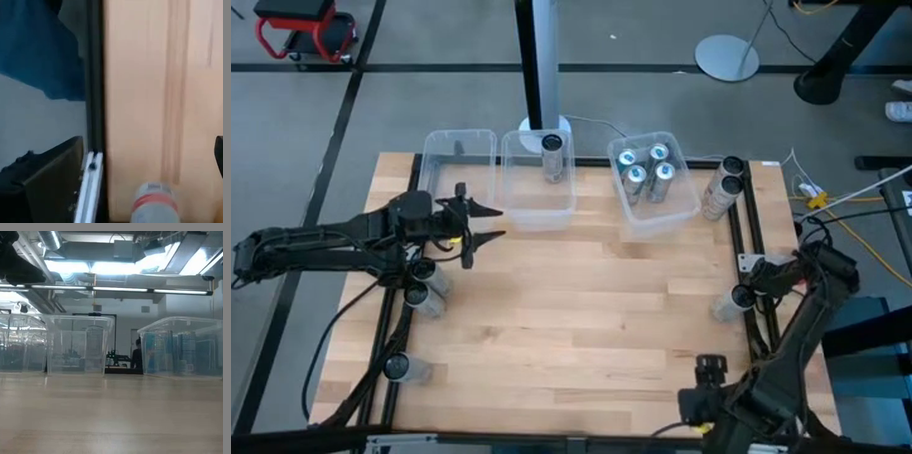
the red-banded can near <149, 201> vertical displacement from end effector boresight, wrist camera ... 11.8 centimeters down
